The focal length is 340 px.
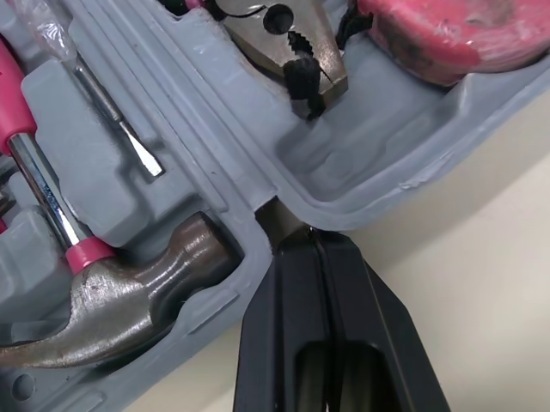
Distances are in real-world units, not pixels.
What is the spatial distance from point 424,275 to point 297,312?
0.053m

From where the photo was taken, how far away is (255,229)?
0.088 metres

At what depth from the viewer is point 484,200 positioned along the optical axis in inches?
3.92

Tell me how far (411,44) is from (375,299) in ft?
0.228

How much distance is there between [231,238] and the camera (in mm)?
92

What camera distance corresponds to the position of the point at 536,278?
0.095m

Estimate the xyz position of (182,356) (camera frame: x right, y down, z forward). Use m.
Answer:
(-0.024, 0.038, 0.087)

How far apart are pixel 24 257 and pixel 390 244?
10.8 cm

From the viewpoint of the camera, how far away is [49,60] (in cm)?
11.1

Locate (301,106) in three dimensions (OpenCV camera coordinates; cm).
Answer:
(0.7, -2.8, 9.2)

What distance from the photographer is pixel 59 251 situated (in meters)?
0.101

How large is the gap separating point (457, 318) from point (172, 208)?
8.8cm

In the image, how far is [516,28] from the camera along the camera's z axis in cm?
8.3

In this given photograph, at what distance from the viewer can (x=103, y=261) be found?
0.097 m

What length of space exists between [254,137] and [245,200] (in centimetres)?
2.0

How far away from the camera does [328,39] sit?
0.325 ft

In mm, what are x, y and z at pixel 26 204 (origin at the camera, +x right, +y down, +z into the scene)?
(-79, -1, 107)

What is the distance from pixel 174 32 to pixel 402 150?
0.260 feet

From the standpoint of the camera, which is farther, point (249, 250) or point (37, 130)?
point (37, 130)

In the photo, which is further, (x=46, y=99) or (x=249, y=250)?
(x=46, y=99)
